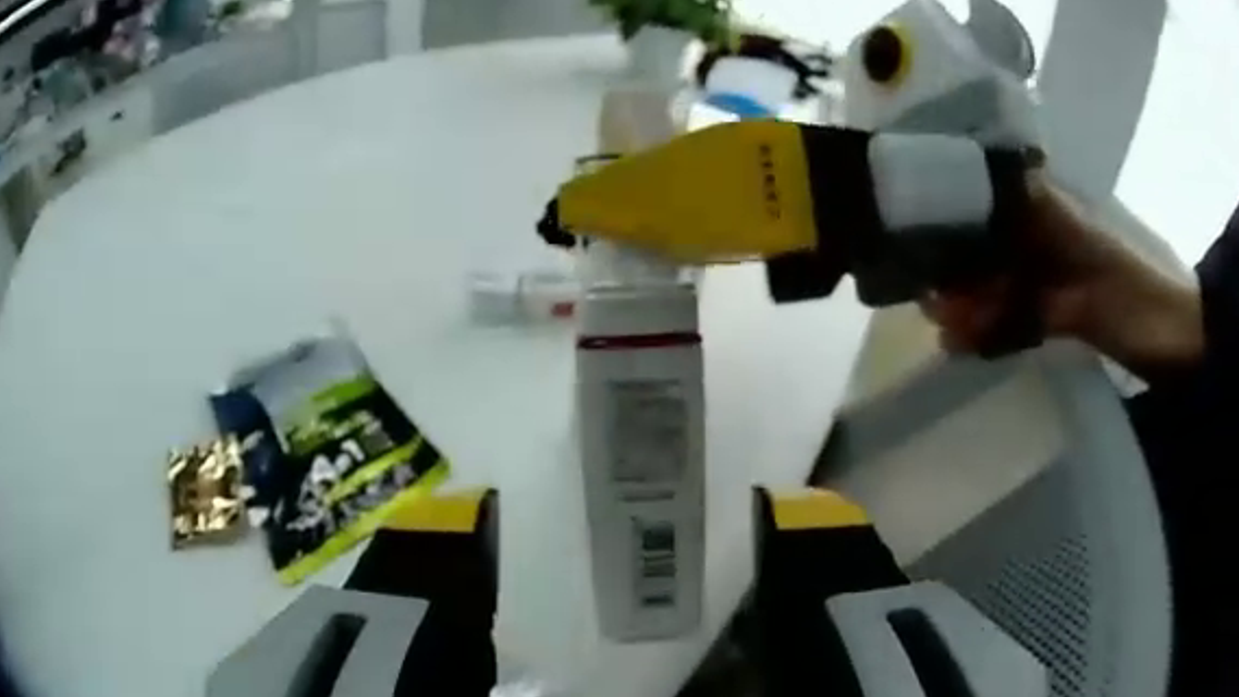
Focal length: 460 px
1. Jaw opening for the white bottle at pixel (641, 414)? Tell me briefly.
Maybe 25 mm.
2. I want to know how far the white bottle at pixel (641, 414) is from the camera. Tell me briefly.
Looks like 91 mm.
